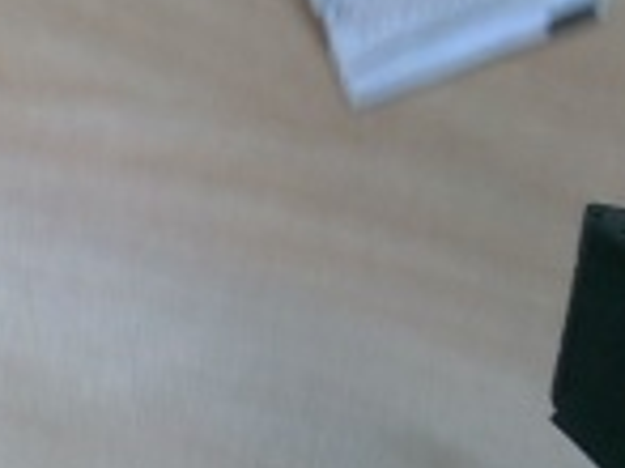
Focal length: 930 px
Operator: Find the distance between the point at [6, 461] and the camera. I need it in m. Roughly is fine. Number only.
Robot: 0.14
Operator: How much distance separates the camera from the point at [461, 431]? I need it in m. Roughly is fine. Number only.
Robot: 0.15
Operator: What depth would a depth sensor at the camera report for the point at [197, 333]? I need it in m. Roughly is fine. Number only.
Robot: 0.15
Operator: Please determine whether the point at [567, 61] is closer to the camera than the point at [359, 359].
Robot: No.
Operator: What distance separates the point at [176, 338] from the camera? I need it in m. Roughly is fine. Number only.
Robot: 0.15
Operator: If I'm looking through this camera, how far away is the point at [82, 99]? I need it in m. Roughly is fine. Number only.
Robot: 0.17
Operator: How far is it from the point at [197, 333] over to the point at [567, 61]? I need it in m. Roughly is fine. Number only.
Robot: 0.08
